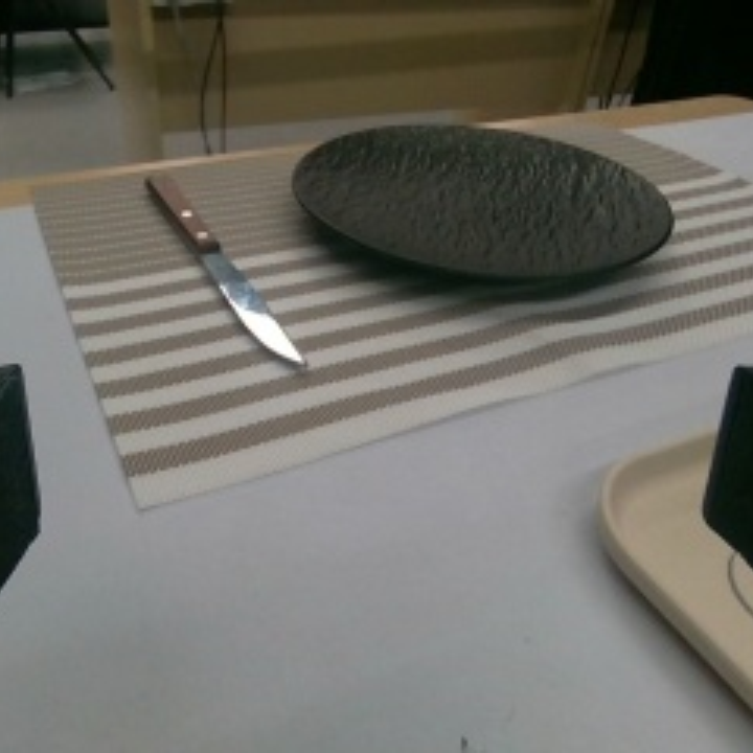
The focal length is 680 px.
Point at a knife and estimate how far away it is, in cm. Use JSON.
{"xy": [240, 293], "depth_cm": 32.1}
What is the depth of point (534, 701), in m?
0.174
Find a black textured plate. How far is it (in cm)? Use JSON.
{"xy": [484, 202], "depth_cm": 40.4}
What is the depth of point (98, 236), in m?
0.371
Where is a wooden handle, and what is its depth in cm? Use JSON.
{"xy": [170, 199], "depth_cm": 39.1}
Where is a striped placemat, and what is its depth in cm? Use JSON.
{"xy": [425, 349], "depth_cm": 29.6}
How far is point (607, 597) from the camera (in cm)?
20.0
